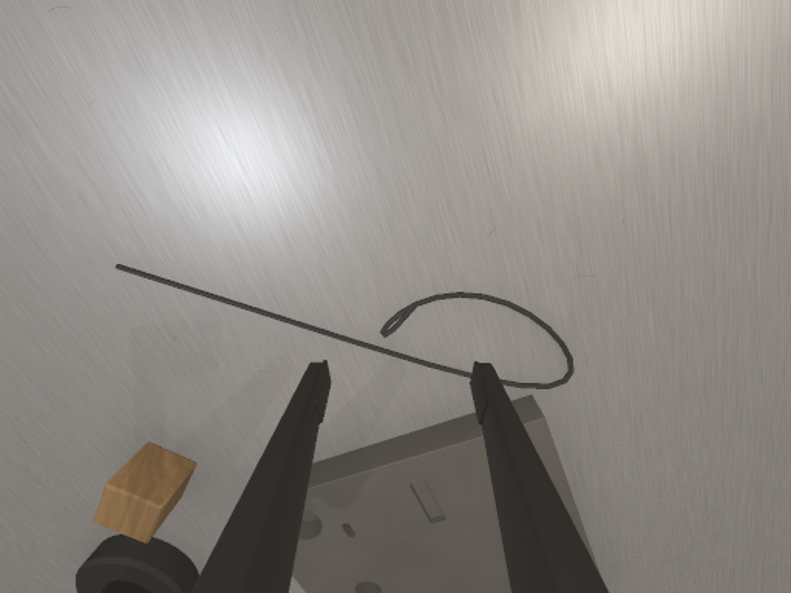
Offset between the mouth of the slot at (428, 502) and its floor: 0.4 centimeters
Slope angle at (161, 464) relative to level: 90 deg
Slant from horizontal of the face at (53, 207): 0 deg
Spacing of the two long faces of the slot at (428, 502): 1.1 centimeters
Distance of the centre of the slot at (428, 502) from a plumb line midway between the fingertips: 11.9 centimeters
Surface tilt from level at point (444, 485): 0 deg
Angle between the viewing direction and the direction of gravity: 20 deg
